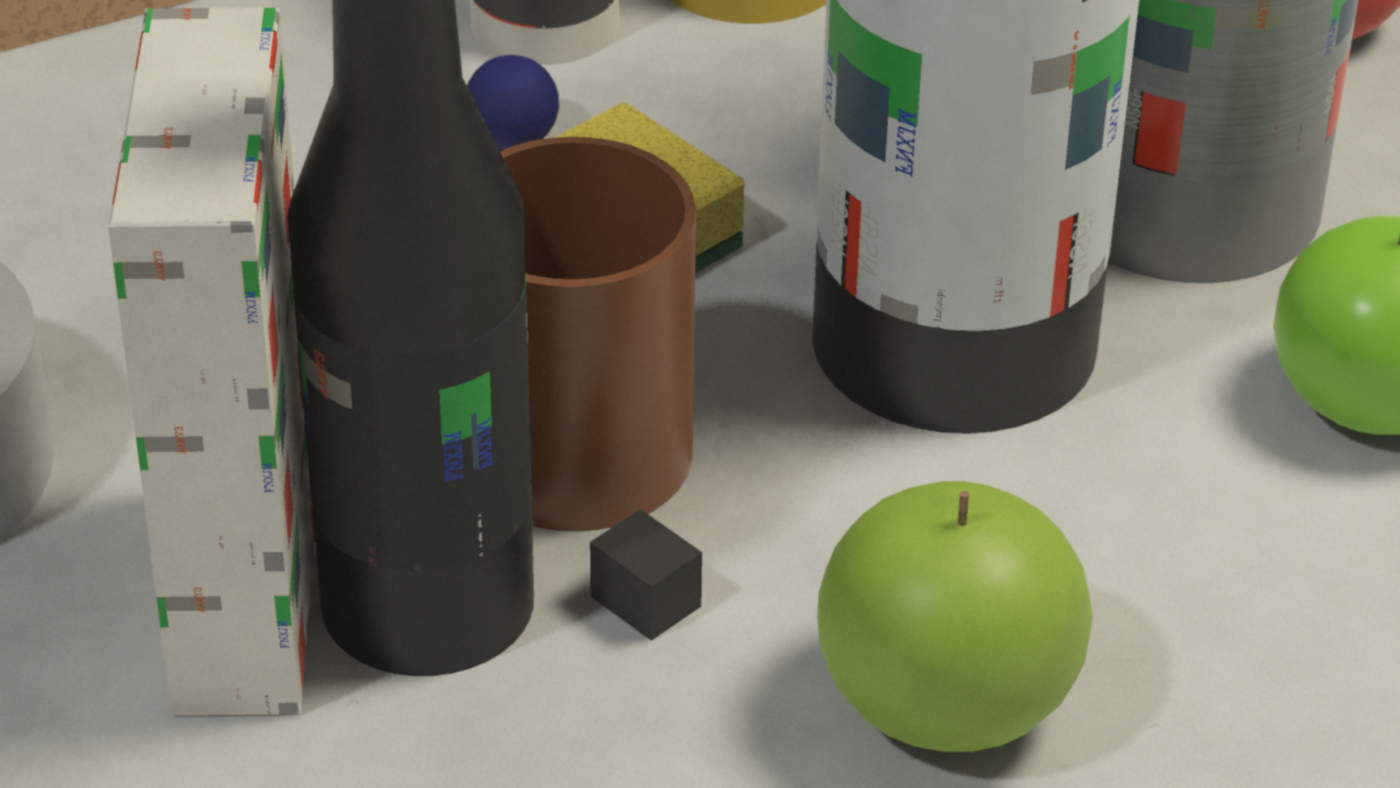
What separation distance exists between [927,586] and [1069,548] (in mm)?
46

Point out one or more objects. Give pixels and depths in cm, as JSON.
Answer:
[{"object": "ball", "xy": [515, 99], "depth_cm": 108.2}, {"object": "box", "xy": [216, 356], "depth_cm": 82.4}]

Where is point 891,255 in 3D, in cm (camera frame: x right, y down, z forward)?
(5.5, -4.0, 96.4)

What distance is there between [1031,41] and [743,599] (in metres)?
0.176

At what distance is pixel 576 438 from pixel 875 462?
0.099 metres

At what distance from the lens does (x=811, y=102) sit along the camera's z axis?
1126 mm

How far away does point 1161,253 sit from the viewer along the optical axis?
104.9 cm

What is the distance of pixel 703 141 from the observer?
1.109 meters

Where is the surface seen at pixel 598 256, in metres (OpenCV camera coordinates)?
(-0.030, -0.040, 0.981)

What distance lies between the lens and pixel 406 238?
2.707ft

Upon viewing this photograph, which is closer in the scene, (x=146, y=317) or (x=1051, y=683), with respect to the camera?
(x=146, y=317)

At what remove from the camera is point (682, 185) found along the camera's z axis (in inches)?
37.01

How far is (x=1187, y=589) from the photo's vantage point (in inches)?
37.35

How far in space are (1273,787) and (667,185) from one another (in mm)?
237

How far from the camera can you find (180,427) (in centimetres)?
83.9

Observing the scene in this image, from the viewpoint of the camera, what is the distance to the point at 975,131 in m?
0.926

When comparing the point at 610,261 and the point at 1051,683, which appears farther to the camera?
the point at 610,261

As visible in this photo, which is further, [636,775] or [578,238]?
[578,238]
